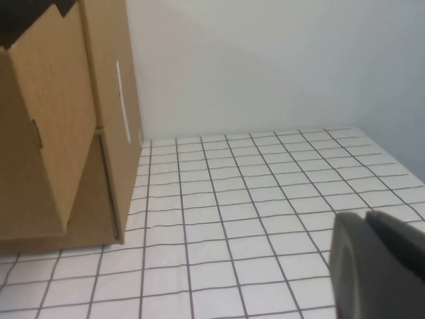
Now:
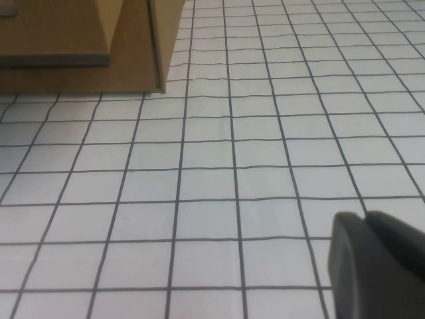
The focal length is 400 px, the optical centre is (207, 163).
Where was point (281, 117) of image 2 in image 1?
[234, 261]
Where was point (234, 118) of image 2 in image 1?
[190, 266]
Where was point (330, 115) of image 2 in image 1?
[279, 257]
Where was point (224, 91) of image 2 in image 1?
[180, 237]
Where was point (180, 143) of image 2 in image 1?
[138, 298]
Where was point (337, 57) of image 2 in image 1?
[280, 197]
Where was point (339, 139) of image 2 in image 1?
[290, 282]
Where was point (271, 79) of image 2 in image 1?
[223, 222]
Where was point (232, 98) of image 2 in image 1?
[188, 244]
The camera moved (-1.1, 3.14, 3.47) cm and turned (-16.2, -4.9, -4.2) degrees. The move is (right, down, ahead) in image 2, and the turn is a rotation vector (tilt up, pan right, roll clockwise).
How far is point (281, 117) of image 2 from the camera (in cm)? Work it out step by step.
Match in image 1: (234, 261)
Lens distortion: small
Corrected for the turn = (234, 261) rotated by (16.2, 4.9, 4.2) degrees = (265, 149)
Shift in y = 149 - 117 = 32 px
Pixels from centre = 149 - 163 = -14 px
Depth = (focal length * move down - pixels from centre * move ahead) / shift = (400 * 3.14 - (-14) * 3.47) / 32 = (1256 - (-48.58)) / 32 = 1304.58 / 32 = 40.8 cm
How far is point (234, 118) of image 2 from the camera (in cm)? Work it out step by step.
Match in image 1: (190, 266)
Lens distortion: small
Corrected for the turn = (190, 266) rotated by (16.2, 4.9, 4.2) degrees = (221, 150)
Shift in y = 150 - 118 = 32 px
Pixels from centre = 150 - 163 = -13 px
Depth = (focal length * move down - pixels from centre * move ahead) / shift = (400 * 3.14 - (-13) * 3.47) / 32 = (1256 - (-45.11)) / 32 = 1301.11 / 32 = 40.7 cm
